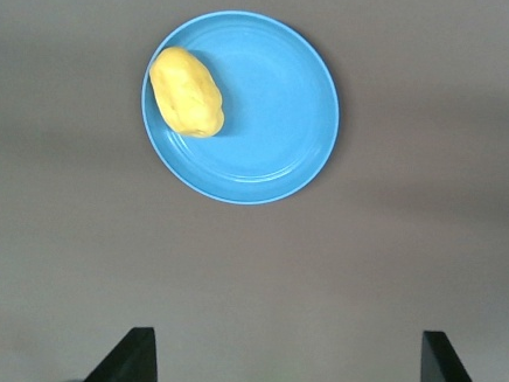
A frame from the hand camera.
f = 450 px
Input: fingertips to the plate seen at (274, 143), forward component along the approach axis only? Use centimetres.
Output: Something like 32.6 cm.
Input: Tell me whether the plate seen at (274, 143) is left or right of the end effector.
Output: Left.
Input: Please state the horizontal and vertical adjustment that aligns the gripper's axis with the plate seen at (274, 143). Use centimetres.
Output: The gripper should go 3.7 cm to the left and 5.6 cm up.
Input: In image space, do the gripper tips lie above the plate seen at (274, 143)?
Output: No.
